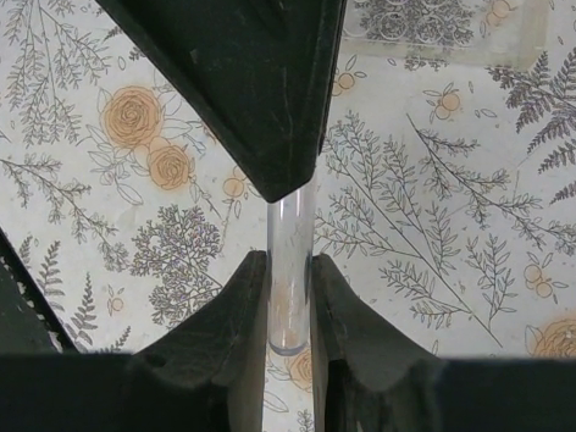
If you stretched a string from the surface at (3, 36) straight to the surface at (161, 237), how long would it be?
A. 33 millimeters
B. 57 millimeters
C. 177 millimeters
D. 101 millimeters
C
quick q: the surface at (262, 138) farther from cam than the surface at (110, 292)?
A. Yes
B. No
B
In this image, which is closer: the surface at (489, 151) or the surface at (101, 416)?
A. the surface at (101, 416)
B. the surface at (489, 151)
A
